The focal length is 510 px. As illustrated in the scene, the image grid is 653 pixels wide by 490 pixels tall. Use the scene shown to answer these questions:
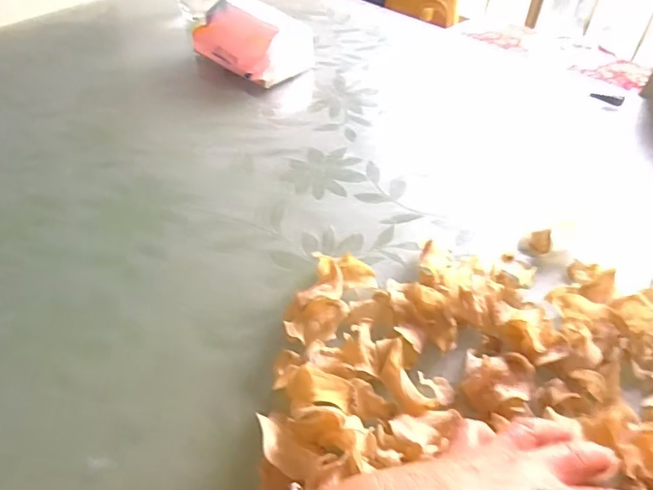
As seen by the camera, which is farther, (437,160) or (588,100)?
(588,100)

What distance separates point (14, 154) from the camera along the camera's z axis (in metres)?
0.522

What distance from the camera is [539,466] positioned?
253 millimetres

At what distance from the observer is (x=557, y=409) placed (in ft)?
1.136

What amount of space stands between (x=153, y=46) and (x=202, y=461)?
0.610m

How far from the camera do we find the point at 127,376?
0.360 metres

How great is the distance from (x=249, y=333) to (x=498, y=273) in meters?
0.207

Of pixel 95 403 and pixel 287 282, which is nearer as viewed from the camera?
pixel 95 403

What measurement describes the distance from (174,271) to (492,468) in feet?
0.949

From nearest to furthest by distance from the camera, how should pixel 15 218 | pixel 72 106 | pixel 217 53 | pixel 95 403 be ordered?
pixel 95 403 < pixel 15 218 < pixel 72 106 < pixel 217 53

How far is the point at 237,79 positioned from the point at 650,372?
1.817 feet

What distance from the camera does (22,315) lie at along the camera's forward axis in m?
0.400

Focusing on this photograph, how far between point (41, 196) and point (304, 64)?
0.361 m

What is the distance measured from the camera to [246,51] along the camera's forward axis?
65.7 cm

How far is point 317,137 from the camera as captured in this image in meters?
0.573

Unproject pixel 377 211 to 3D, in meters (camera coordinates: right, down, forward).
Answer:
(0.050, -0.033, 0.495)

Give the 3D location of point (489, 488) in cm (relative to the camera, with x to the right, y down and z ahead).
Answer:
(7.4, 11.1, 23.0)

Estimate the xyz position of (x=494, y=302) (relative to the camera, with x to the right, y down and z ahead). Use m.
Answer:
(0.130, 0.045, 0.395)

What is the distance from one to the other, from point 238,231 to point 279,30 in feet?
1.012

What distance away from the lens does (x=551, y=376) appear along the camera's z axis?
0.361 meters

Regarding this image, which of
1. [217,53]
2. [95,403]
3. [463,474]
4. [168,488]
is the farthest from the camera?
[217,53]

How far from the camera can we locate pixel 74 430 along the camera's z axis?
0.337 metres

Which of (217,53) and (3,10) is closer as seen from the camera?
(217,53)
